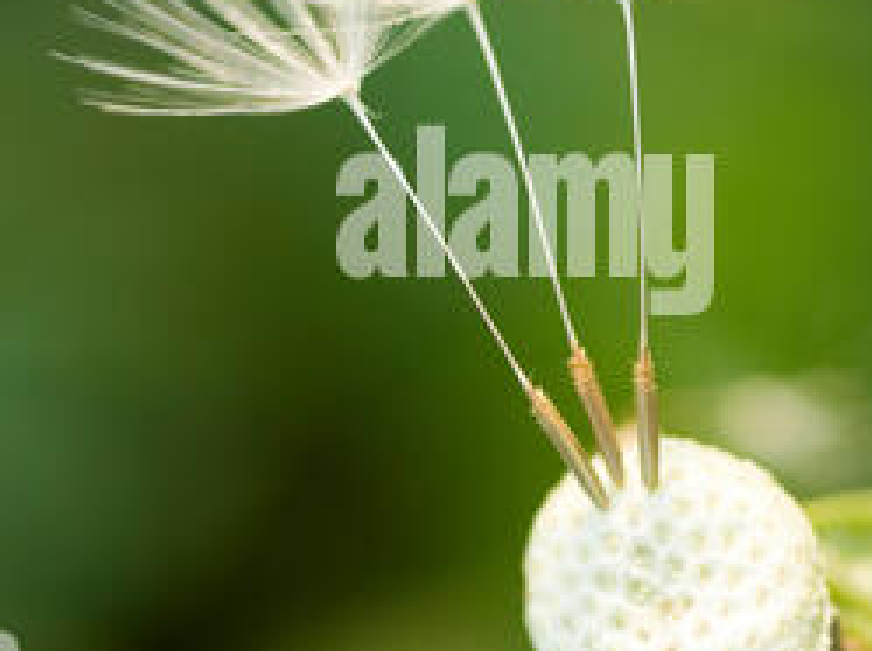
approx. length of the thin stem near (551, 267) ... 1 cm
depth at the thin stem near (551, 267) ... 6 cm
